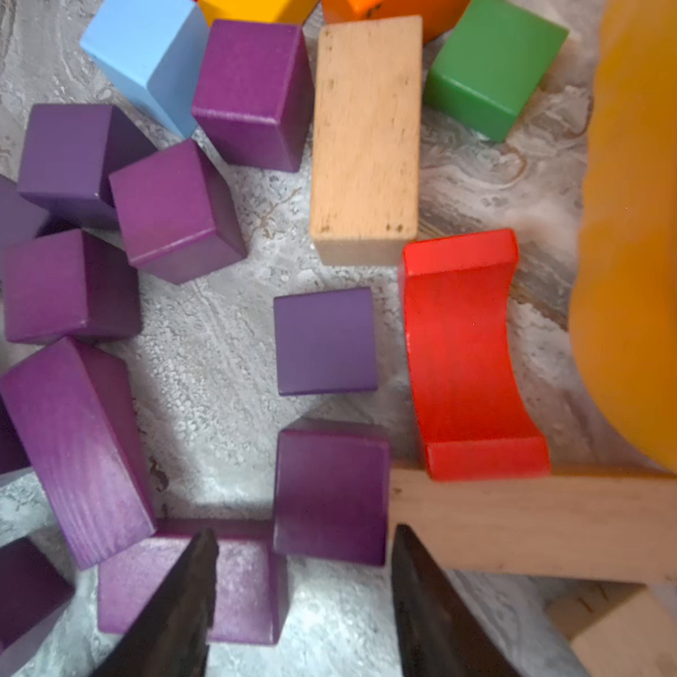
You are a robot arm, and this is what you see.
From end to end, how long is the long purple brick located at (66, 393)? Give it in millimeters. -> 63mm
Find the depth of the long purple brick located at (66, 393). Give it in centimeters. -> 11.9cm
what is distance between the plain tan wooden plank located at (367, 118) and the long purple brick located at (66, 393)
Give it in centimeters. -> 11.8cm
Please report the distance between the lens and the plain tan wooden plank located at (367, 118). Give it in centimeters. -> 10.4cm
